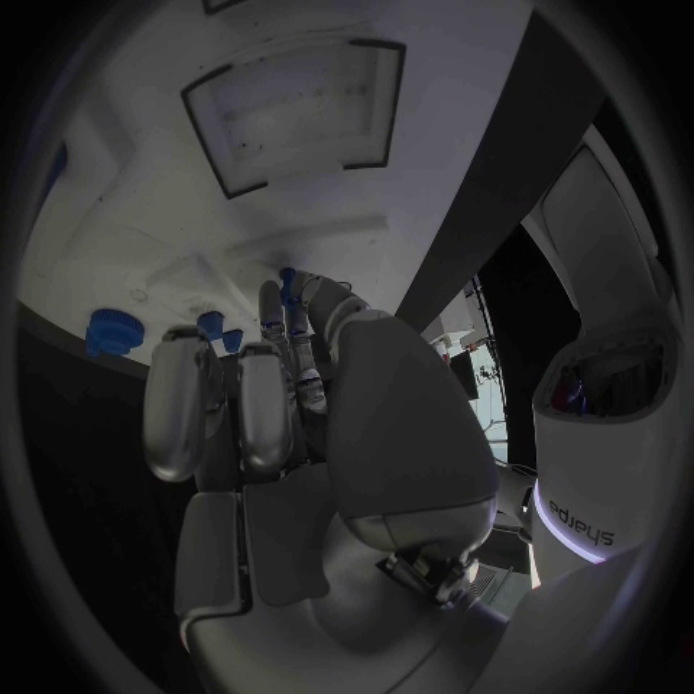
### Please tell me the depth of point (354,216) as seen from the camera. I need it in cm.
10.9

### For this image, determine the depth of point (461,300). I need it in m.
1.671

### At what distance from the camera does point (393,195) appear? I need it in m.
0.101

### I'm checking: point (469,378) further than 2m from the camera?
Nope.

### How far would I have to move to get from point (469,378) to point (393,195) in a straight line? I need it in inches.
67.6

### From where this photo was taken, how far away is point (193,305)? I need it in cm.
13.4

